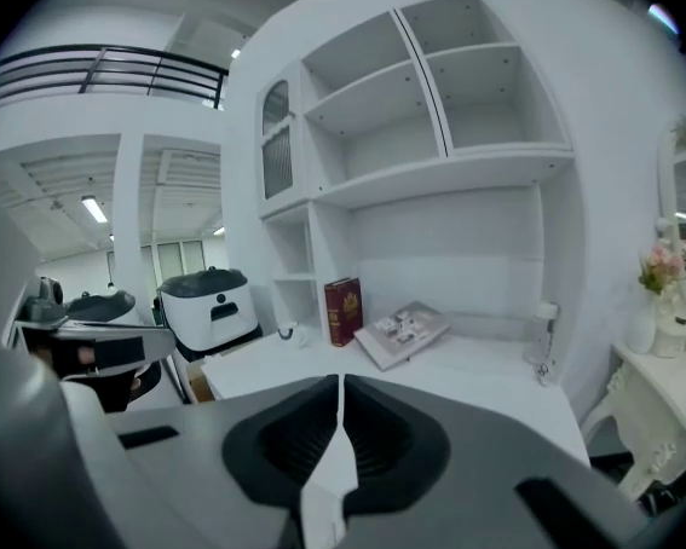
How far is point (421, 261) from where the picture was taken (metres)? About 0.645 metres.
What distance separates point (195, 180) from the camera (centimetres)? Around 232.7 centimetres.
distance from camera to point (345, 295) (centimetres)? Its depth is about 64.4 centimetres.
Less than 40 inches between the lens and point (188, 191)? no
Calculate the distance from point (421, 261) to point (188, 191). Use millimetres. 3919 millimetres
